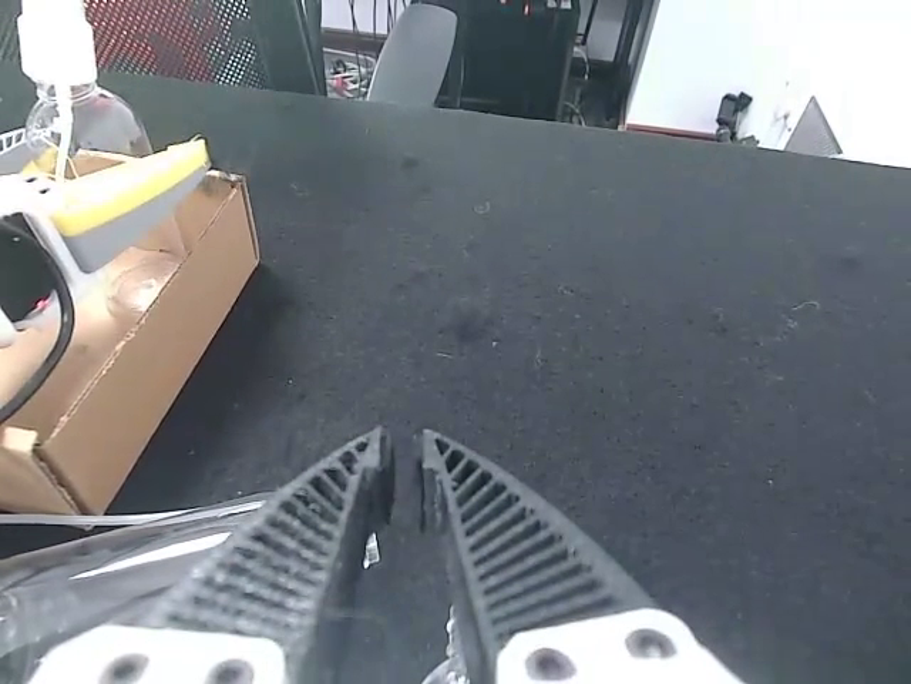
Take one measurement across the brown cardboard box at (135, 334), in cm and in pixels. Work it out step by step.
Real size ≈ 15.5 cm
Edge pixels: (26, 510), (235, 177)
Size in pixels = √((235 - 26)² + (510 - 177)²) = 393 px
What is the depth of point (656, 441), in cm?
25.2
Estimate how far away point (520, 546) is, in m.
0.098
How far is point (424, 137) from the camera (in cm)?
38.0
